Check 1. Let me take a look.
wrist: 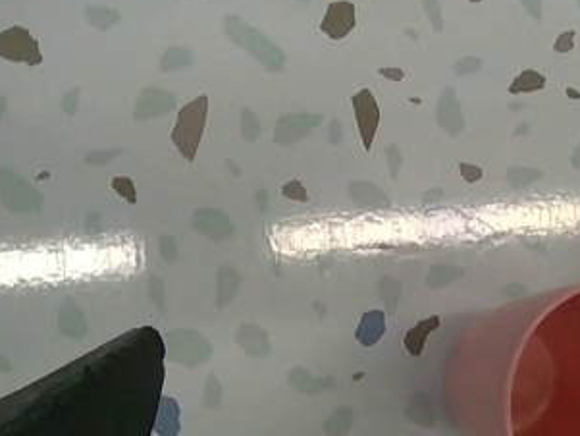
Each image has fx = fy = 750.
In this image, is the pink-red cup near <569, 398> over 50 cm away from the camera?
nope

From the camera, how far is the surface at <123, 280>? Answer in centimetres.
about 31.2 cm

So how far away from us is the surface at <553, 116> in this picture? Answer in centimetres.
about 33.5 cm

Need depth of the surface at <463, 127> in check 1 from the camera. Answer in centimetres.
about 33.1 cm

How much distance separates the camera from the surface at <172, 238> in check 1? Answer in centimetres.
about 31.5 cm

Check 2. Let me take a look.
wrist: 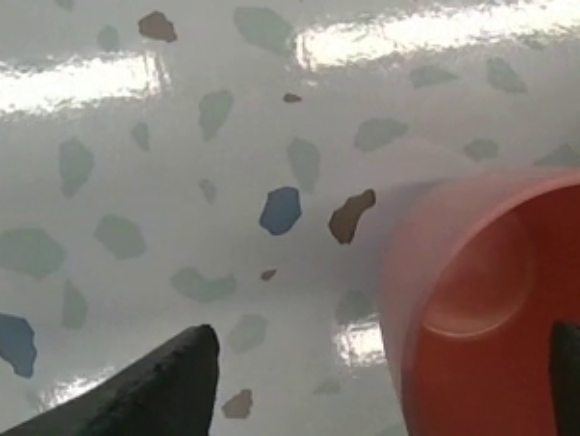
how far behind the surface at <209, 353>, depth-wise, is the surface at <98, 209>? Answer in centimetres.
about 9.3 cm

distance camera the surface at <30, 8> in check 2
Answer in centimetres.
about 23.1 cm

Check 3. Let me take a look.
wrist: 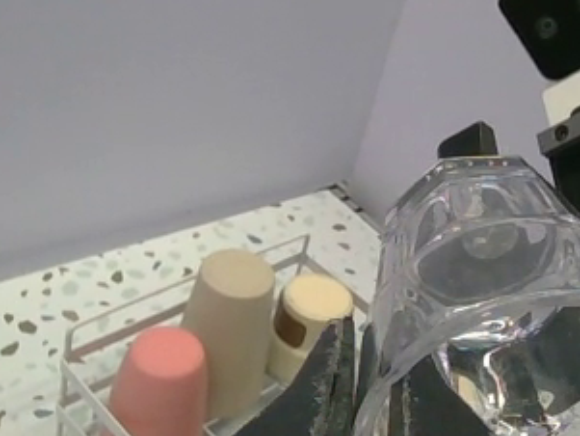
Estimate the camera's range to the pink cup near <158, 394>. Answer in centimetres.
about 55.6 cm

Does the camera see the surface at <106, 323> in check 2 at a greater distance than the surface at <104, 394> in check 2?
yep

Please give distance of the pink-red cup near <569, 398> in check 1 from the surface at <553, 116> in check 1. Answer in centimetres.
about 12.8 cm

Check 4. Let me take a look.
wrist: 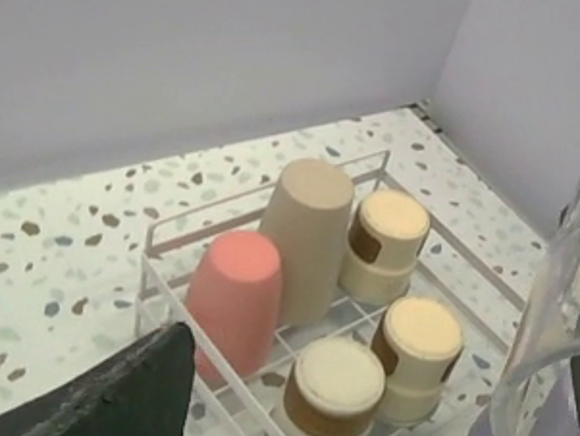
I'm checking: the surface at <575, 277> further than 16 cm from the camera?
nope

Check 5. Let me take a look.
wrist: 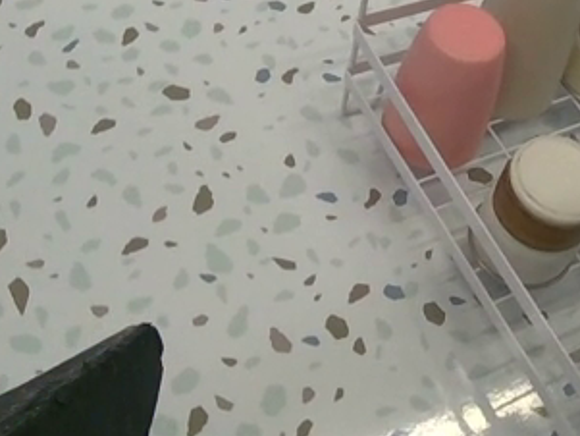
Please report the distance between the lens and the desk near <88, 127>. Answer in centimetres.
about 60.1 cm

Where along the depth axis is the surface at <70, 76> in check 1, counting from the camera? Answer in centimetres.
about 32.0 cm

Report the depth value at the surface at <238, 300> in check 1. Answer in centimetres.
about 31.4 cm

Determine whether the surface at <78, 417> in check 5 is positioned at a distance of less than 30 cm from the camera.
yep

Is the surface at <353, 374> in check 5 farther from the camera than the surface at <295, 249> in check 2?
yep

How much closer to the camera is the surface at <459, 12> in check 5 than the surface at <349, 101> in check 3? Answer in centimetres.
54.7 cm

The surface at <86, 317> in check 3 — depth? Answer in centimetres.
about 79.2 cm

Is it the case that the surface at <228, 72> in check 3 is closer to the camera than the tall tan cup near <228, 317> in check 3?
nope

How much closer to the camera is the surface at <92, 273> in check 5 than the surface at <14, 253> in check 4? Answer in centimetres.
18.0 cm

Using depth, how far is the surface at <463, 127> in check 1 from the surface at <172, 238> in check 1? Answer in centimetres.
about 13.4 cm

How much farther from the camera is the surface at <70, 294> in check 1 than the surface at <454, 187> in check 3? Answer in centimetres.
15.5 cm

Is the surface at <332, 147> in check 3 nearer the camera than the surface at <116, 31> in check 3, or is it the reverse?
the surface at <116, 31> in check 3

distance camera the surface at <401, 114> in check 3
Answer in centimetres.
about 102.0 cm

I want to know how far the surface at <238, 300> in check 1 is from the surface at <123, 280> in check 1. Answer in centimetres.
about 4.5 cm

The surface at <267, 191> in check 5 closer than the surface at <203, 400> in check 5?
nope

